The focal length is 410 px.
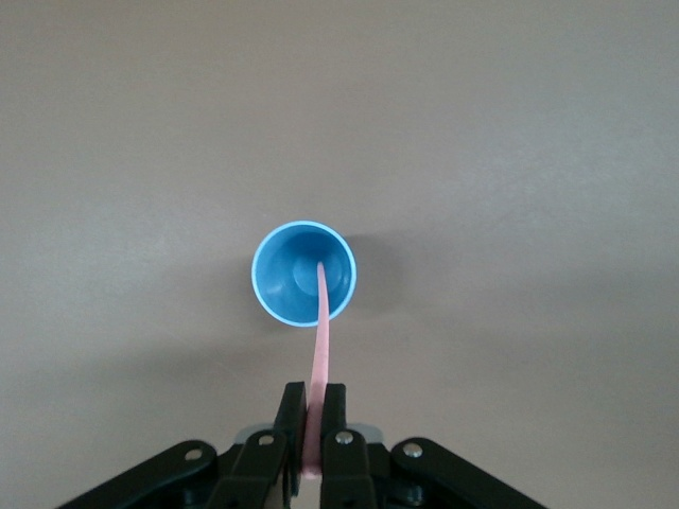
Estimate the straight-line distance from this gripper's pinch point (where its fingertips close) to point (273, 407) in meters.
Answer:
0.262

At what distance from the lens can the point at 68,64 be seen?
420 millimetres

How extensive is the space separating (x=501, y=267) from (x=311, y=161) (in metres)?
0.212

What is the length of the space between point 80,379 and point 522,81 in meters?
0.532

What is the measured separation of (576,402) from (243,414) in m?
0.322

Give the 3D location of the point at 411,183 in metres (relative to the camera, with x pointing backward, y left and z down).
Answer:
(-0.401, -0.067, -0.071)

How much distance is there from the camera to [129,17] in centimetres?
41.8

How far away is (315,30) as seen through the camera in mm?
409

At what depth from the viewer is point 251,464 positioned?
104 mm

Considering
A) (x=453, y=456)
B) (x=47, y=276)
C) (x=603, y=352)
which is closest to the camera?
(x=453, y=456)

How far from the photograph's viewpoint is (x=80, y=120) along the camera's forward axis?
41.8cm

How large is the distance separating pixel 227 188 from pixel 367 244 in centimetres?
15.0

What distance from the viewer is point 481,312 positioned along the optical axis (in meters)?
0.395

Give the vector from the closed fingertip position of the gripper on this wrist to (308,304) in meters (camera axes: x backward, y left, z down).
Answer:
(-0.189, 0.018, -0.018)

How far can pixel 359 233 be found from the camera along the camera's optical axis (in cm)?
40.3

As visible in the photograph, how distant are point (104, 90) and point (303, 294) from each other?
29.5cm

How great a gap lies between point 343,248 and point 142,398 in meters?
0.266

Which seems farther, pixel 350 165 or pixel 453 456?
pixel 350 165

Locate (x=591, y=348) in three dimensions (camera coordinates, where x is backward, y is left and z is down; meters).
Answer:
(-0.389, -0.238, 0.088)

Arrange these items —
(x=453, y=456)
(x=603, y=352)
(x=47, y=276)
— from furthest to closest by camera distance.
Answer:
(x=47, y=276) > (x=603, y=352) > (x=453, y=456)

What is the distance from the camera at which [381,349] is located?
0.399m

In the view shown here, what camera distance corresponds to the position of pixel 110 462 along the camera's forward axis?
41.2cm

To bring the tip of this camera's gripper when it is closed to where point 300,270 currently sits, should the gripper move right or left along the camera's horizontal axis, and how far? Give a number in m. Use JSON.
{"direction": "left", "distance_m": 0.029}

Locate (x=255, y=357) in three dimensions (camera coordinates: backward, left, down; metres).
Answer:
(-0.404, 0.086, 0.100)

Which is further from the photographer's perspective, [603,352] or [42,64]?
[42,64]

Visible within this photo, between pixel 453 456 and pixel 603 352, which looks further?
pixel 603 352

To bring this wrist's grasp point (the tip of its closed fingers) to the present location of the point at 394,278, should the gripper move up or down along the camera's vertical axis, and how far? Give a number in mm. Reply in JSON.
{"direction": "up", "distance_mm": 38}
